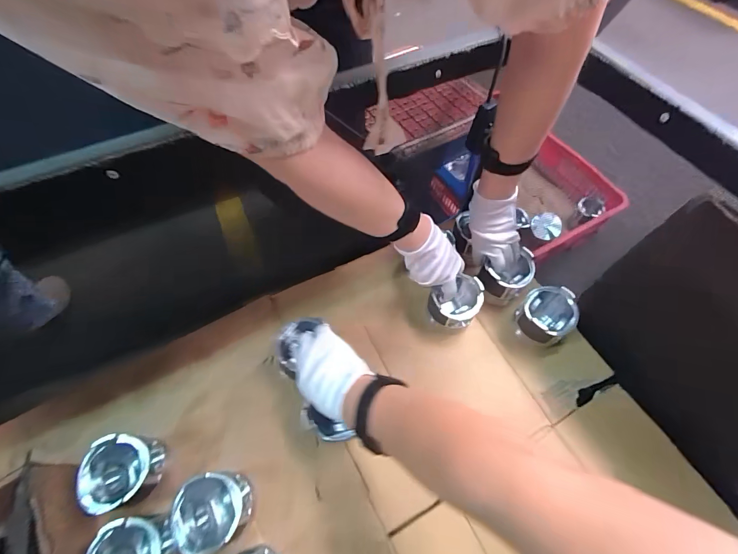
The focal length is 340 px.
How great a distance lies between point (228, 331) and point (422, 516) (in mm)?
424

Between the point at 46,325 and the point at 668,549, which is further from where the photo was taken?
the point at 46,325

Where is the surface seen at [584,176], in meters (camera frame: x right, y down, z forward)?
(0.672, -0.315, 1.050)

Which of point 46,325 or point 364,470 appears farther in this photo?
point 46,325

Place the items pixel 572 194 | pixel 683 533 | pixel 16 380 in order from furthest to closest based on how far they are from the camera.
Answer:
pixel 572 194 → pixel 16 380 → pixel 683 533

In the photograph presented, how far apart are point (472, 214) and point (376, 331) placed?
256 millimetres

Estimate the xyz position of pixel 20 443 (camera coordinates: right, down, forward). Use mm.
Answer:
(-503, 240, 519)

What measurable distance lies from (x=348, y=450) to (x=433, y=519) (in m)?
0.147

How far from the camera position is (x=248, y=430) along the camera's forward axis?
0.526 meters

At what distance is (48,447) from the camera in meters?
0.497

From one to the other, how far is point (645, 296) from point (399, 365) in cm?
38.4

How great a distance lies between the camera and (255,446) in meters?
0.512

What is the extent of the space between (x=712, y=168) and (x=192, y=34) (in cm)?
46.9

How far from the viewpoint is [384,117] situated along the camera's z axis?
295 mm

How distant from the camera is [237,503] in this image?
0.437 meters

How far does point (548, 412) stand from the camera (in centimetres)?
54.6

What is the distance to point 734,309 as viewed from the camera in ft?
1.326

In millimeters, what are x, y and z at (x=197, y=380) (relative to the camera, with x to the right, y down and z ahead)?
(-281, 169, 580)

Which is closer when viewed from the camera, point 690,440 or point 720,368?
point 720,368

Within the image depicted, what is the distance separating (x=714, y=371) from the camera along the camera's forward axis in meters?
0.430

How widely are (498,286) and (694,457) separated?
355mm

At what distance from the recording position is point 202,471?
49.7 centimetres

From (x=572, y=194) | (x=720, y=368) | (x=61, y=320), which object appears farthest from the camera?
(x=572, y=194)
